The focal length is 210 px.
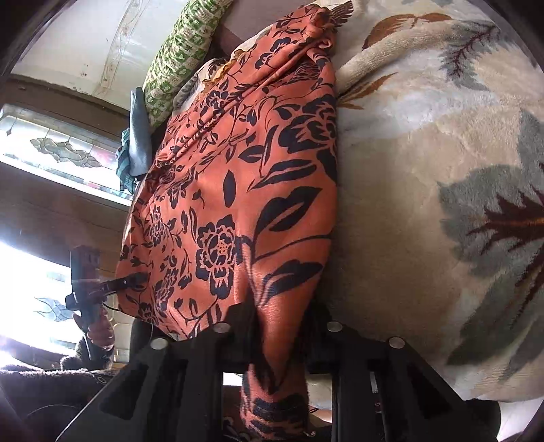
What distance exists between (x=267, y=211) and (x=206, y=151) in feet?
0.695

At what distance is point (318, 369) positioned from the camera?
0.218 ft

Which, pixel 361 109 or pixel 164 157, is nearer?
pixel 361 109

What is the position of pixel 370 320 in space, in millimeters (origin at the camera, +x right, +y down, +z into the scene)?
(47, 43, 90)

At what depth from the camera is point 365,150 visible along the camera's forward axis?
11.1 centimetres

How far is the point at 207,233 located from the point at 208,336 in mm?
122

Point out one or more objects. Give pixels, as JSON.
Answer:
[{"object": "green patterned cushion", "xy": [180, 51]}]

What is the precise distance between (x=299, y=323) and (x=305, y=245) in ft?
0.112

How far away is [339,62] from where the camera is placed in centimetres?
15.6

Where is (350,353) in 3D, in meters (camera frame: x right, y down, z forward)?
(0.027, 0.043, 0.063)

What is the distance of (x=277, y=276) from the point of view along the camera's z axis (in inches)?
3.44

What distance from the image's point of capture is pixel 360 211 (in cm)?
10.6

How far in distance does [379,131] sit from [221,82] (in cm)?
27.6

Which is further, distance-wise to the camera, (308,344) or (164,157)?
(164,157)

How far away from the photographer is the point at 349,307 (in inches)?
3.90

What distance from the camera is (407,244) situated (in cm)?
8.5

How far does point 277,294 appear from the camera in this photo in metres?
0.085

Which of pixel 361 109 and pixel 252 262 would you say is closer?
pixel 252 262
